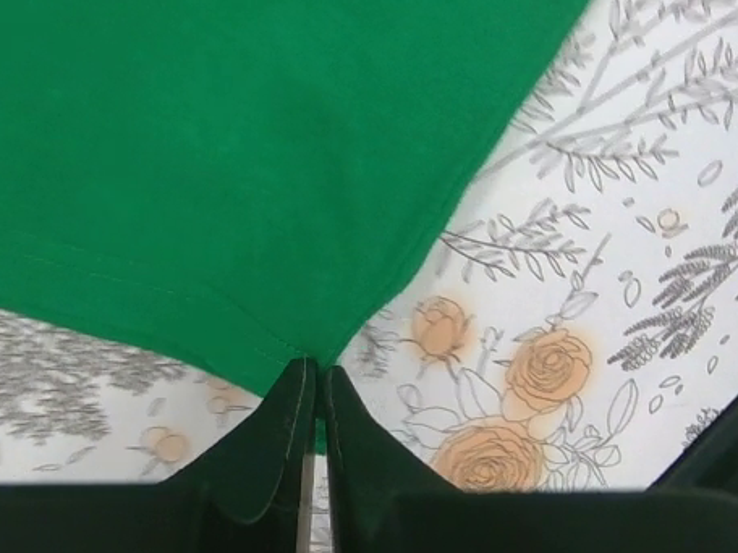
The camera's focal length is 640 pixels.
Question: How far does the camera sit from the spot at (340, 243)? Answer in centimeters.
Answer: 17.8 centimeters.

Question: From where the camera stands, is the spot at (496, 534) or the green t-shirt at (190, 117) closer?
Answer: The spot at (496, 534).

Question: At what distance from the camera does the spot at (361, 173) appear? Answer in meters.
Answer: 0.173 meters.

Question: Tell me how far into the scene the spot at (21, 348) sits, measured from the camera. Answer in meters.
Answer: 0.180 meters.

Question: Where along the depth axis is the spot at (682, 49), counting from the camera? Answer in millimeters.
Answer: 176 millimeters.

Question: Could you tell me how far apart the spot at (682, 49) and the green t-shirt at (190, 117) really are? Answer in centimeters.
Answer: 13.2 centimeters.

